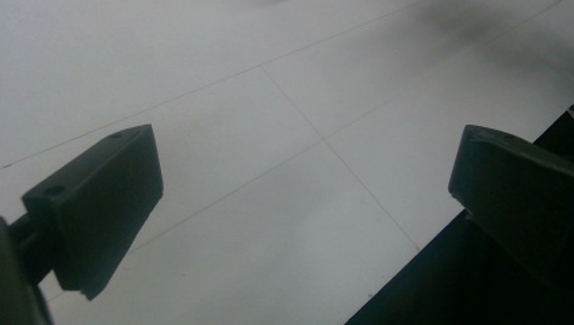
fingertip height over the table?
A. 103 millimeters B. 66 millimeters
A
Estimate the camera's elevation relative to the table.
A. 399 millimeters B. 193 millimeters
B
